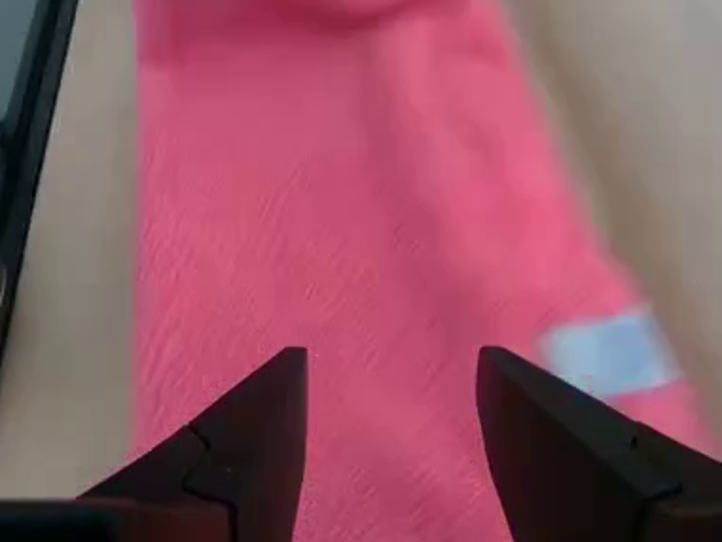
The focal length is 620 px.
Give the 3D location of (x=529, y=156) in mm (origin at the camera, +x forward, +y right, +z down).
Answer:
(212, 58, -39)

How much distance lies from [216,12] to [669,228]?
0.622 ft

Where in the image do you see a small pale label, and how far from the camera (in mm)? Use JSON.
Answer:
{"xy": [609, 351], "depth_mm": 172}

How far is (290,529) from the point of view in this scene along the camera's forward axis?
3.49 inches

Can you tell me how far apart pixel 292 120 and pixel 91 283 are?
0.09 metres

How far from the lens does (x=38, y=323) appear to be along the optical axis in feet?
0.64

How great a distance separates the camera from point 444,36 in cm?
24.4

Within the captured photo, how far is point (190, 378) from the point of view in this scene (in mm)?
180

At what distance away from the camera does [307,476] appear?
163 mm

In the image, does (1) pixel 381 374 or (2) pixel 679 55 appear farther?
(2) pixel 679 55

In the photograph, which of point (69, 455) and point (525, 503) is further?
point (69, 455)

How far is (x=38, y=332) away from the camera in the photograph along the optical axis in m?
0.19

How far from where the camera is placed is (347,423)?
170 millimetres

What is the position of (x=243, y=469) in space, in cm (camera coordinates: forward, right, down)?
(6.3, -1.2, 2.0)

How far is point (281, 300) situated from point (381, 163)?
6.1cm

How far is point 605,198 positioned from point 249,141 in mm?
127

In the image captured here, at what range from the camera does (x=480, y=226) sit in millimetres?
197

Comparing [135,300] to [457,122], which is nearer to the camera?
[135,300]
